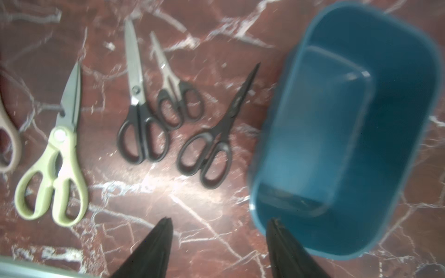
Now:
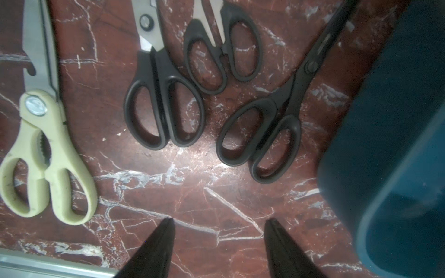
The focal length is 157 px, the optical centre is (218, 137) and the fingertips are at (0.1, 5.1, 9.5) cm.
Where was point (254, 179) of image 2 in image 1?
[204, 187]
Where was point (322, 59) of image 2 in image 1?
[238, 109]
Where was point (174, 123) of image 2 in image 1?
[148, 147]
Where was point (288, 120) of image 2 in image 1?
[221, 144]
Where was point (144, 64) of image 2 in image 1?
[132, 111]
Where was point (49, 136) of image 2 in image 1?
[64, 154]
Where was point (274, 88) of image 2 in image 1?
[212, 125]
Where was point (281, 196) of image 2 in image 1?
[226, 201]
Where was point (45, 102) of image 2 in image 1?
[66, 133]
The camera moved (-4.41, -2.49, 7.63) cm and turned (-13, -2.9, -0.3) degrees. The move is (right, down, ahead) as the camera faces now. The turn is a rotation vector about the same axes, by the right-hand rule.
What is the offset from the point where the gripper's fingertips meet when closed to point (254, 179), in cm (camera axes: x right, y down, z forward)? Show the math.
Match in image 1: (204, 187)
Lens distortion: small
Corrected for the turn = (204, 187) rotated by (13, 2.9, 0.3) degrees = (212, 150)
Disparity in x = 212 - 254 = -42 px
Pixels from centre = 212 - 218 = -6 px
Depth = (focal length * move right - pixels from centre * move ahead) / disparity = (157 * (-4.41) - (-6) * 7.63) / (-42) = (-692.37 - (-45.78)) / (-42) = -646.59 / (-42) = 15.4 cm
Right of the camera ~ 3.5 cm
Down from the camera ~ 3.9 cm
From the fingertips = (right, down, depth) - fingertips = (3.5, 3.9, 15.4) - (0.1, 5.1, 9.5) = (3.4, -1.2, 5.9) cm
Between the fingers? no
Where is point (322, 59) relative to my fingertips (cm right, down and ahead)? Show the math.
Match in image 1: (238, 109)
Lens distortion: small
Corrected for the turn = (238, 109) rotated by (13, 2.9, 0.3) degrees = (248, 70)
Disparity in x = 248 - 322 = -74 px
Pixels from centre = 248 - 218 = 30 px
Depth = (focal length * move right - pixels from centre * move ahead) / disparity = (157 * (-4.41) - 30 * 7.63) / (-74) = (-692.37 - 228.9) / (-74) = -921.27 / (-74) = 12.4 cm
Right of the camera ~ 8.3 cm
Down from the camera ~ -5.7 cm
From the fingertips = (right, down, depth) - fingertips = (8.3, -5.7, 12.4) - (0.1, 5.1, 9.5) = (8.2, -10.8, 2.9) cm
Between the fingers? no
